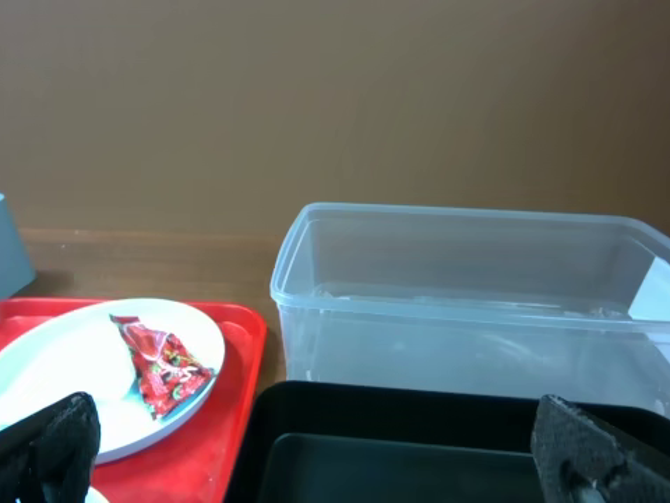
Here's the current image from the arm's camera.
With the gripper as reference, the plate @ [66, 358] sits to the left.
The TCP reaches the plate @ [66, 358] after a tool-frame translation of 21.4 cm left, 17.2 cm down and 23.8 cm forward.
